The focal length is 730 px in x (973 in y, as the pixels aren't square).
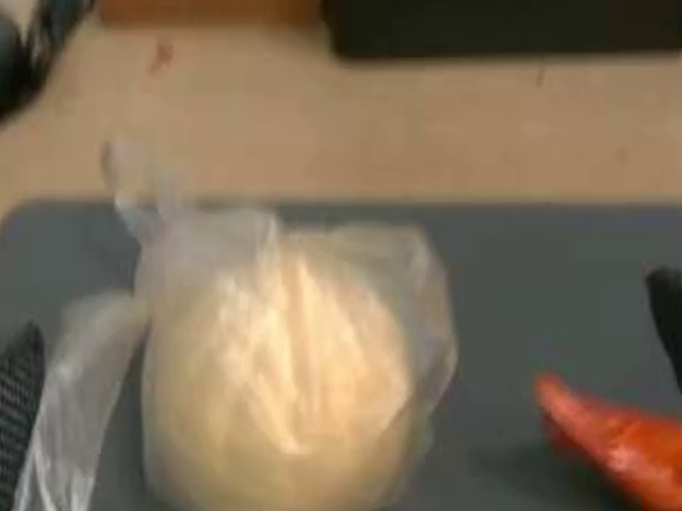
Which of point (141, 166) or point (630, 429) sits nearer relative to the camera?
point (630, 429)

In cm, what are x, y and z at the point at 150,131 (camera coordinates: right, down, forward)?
(-10.5, -5.1, 39.7)

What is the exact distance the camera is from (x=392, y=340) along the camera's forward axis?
211mm

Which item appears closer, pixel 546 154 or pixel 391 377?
pixel 391 377

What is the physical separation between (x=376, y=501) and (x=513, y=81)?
292mm

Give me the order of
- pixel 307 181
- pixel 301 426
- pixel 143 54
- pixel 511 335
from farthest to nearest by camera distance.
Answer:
pixel 143 54, pixel 307 181, pixel 511 335, pixel 301 426

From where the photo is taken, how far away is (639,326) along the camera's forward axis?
294mm

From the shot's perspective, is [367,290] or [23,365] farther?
[367,290]

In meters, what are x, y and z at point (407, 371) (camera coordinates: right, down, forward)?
(0.019, 0.025, 0.212)

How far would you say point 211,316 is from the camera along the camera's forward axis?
202mm

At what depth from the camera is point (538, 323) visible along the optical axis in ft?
0.96

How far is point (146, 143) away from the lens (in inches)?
15.16

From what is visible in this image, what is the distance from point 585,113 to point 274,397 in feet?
0.96

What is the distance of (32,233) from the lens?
322 millimetres

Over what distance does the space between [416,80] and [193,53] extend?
0.14 metres

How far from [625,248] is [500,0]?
168 mm

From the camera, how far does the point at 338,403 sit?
0.20 m

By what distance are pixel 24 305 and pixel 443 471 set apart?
0.17 m

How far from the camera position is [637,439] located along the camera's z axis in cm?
22.5

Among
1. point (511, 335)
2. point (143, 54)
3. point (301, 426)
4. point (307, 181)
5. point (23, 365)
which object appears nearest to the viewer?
point (23, 365)

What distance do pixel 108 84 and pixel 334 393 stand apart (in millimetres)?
295

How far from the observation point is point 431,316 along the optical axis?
0.726 ft

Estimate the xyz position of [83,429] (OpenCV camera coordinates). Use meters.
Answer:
(-0.081, 0.041, 0.223)
